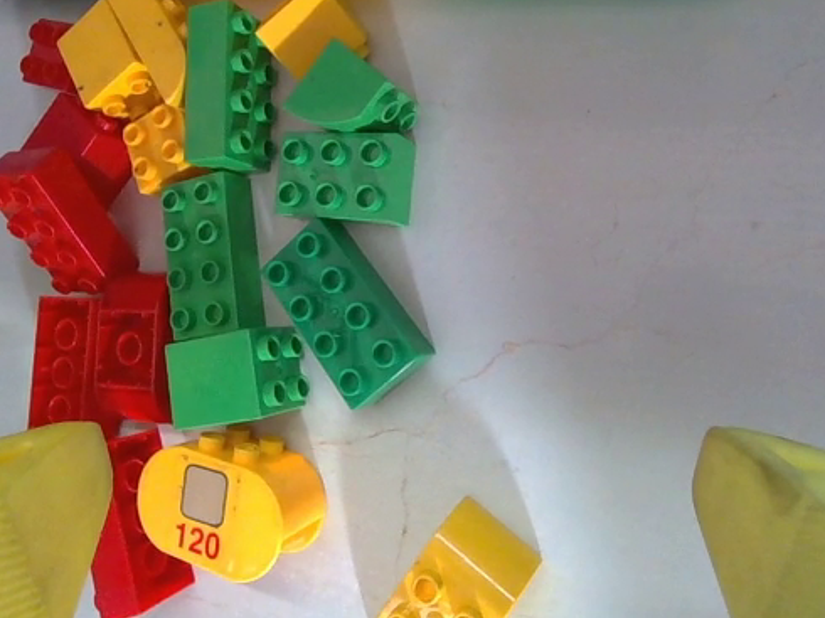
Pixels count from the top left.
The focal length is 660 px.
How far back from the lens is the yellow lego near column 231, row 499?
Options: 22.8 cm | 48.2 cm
22.8 cm
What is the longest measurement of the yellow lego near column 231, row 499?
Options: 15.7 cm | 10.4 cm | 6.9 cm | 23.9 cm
6.9 cm
